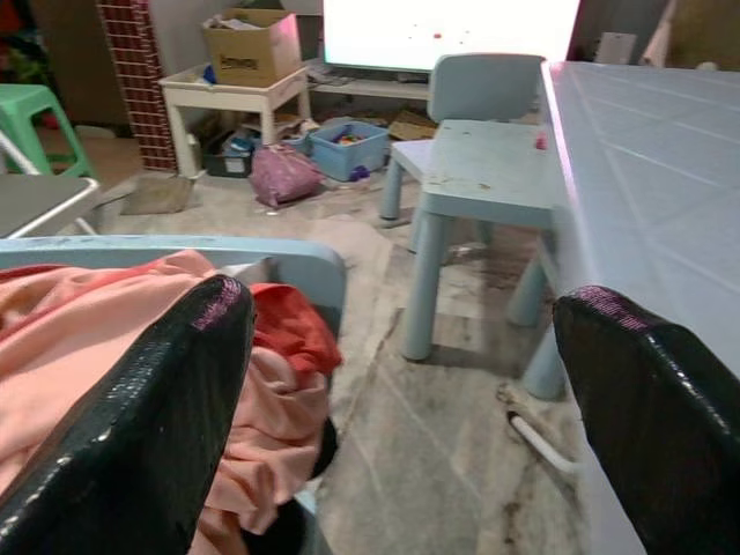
How far does the surface at [531, 460] lie from the point of view of this shot? -> 37.7 inches.
As seen in the photo, which lies farther from the camera: the surface at [525, 318] or the surface at [265, 280]? -> The surface at [525, 318].
Estimate the distance between the camera and the surface at [313, 369]. -> 12.7 inches.
Let me know the depth of the surface at [293, 382]. -> 11.3 inches.
how far between the surface at [525, 318] and the surface at [293, 382] -> 42.0 inches.
How much distance separates the camera from the surface at [372, 396]? -> 42.7 inches.
